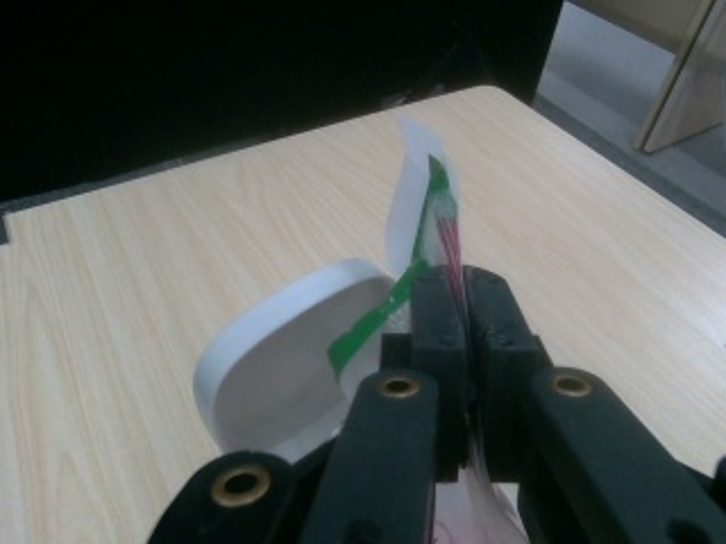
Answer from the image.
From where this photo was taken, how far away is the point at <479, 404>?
~8.1 centimeters.
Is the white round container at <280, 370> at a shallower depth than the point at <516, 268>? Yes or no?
Yes.
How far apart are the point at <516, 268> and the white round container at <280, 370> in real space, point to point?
~28.8 centimeters.
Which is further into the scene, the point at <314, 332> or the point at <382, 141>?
The point at <382, 141>.
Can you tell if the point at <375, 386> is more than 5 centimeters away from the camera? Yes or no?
Yes.
